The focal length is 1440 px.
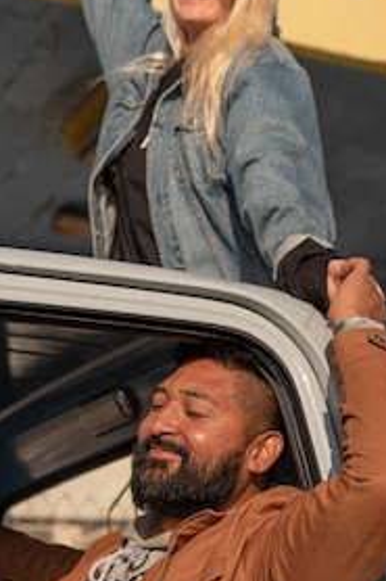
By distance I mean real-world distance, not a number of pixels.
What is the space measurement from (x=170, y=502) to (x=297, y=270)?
1.47ft

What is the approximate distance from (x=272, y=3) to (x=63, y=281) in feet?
4.12

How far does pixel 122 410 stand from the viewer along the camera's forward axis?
2.98 metres

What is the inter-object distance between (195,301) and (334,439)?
0.97ft

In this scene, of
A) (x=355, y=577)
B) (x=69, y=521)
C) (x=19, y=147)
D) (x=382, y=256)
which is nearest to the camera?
(x=355, y=577)

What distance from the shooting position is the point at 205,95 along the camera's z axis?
2.86 metres

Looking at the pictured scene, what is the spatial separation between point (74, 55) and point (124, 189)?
2954mm

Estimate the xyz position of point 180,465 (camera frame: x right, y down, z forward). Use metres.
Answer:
(-0.02, 0.29, 2.42)

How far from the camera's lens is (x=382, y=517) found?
1.90 metres

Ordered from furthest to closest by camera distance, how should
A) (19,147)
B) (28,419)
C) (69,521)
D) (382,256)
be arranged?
(382,256), (19,147), (69,521), (28,419)

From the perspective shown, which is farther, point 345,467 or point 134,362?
point 134,362

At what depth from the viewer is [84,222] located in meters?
7.58

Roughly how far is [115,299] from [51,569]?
119 centimetres

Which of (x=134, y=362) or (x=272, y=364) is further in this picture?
(x=134, y=362)

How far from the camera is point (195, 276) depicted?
7.29ft

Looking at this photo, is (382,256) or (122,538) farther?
(382,256)

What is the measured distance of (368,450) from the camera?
1934 mm

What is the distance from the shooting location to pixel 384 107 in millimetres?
6552

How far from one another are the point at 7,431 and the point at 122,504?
3.01 feet

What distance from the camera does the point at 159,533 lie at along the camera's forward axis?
2.49 m

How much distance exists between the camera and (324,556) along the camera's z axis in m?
1.94

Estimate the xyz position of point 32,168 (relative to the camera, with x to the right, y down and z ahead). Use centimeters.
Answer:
(-77, -59, 694)

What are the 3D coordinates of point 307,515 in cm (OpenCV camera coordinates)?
(16, 30, 197)
